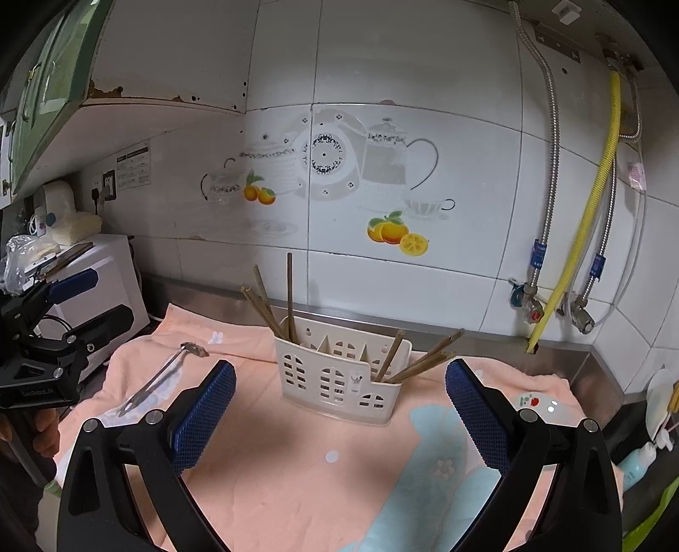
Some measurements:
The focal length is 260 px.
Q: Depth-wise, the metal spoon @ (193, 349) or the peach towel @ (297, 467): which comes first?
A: peach towel
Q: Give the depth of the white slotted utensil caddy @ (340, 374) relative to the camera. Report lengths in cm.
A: 34.6
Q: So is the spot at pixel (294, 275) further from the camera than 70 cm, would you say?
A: nope
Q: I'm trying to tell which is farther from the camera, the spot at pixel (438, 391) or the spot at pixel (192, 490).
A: spot at pixel (438, 391)
